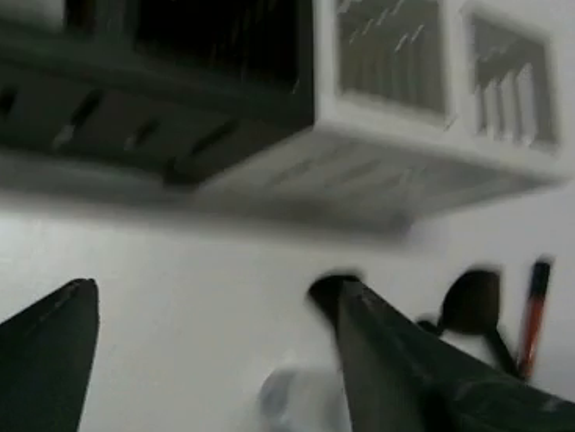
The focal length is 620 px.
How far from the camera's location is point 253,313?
1.278 feet

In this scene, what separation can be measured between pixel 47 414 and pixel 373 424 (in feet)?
0.198

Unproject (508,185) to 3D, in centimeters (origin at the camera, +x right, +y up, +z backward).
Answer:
(13.2, 1.8, -38.1)

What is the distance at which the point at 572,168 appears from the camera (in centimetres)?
37.8

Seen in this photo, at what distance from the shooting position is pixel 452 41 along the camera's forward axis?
1.118ft

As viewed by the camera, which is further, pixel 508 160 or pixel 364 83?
pixel 364 83

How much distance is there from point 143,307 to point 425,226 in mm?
240

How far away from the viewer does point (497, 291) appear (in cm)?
51.2

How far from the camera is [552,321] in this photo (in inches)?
21.85

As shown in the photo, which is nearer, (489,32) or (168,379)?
(168,379)

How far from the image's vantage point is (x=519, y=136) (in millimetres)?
398

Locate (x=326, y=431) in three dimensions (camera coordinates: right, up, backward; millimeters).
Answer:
(22, -121, -347)

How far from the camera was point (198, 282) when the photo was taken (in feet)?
1.222

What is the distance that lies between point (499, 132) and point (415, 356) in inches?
13.59

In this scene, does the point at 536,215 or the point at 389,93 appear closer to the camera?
the point at 389,93

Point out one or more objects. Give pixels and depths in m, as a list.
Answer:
- white box (437,165): 0.339 m
- black box (63,102): 0.244 m

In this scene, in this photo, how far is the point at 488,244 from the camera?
20.71 inches

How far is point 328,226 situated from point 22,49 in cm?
26.6
